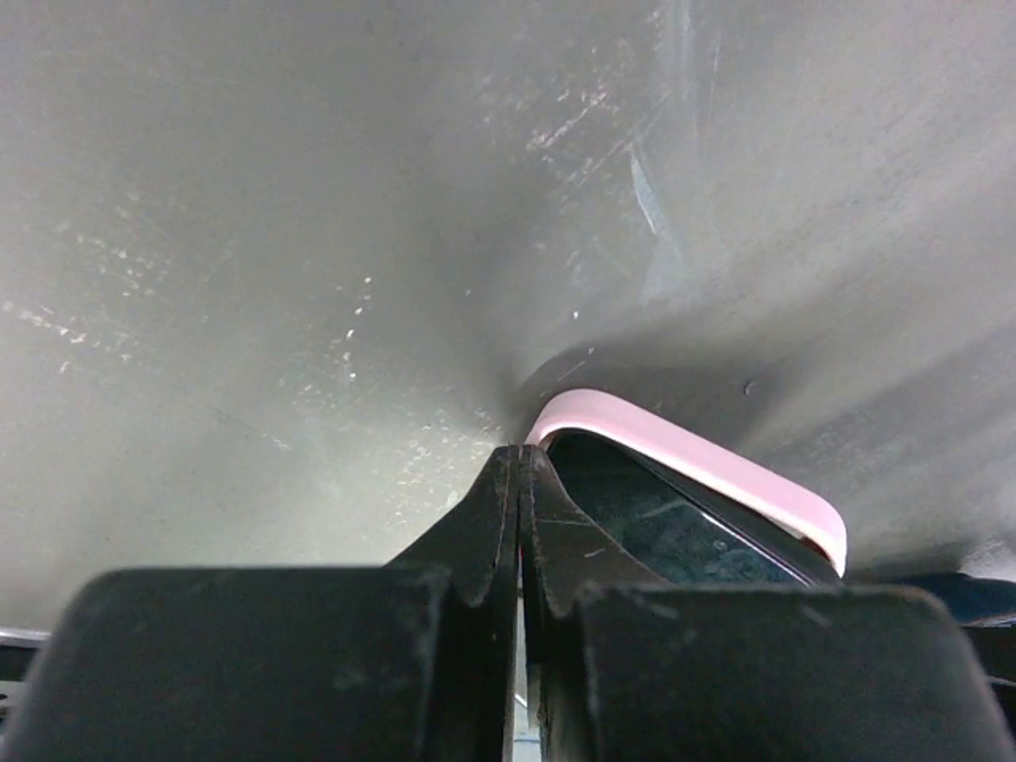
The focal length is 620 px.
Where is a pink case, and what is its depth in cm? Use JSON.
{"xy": [707, 464], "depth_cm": 13.4}
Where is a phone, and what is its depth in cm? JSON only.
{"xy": [667, 521], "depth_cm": 13.7}
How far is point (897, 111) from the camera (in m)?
0.105
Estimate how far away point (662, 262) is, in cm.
12.2
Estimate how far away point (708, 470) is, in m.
0.133
